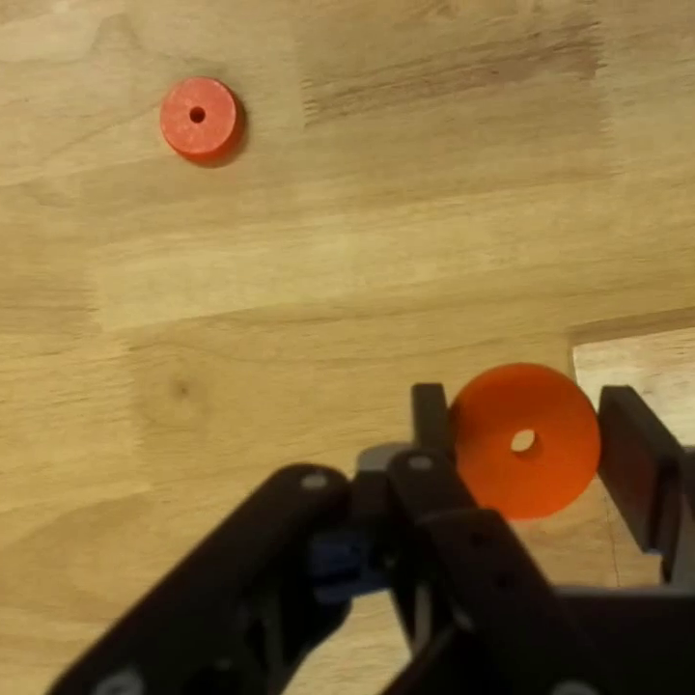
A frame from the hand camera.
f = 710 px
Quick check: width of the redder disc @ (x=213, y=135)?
around 0.039 metres
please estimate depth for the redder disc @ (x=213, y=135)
around 0.316 metres
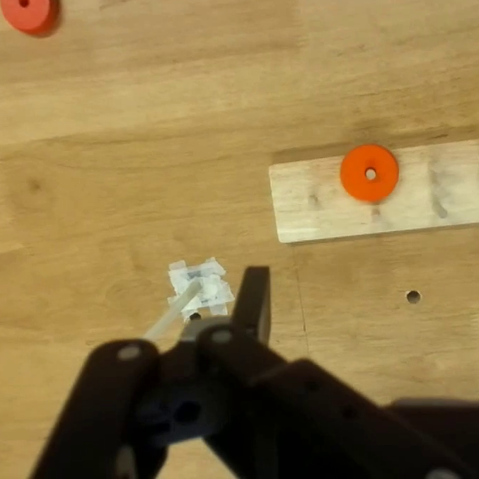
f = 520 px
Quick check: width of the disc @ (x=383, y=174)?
around 0.038 metres
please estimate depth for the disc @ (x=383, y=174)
around 0.334 metres
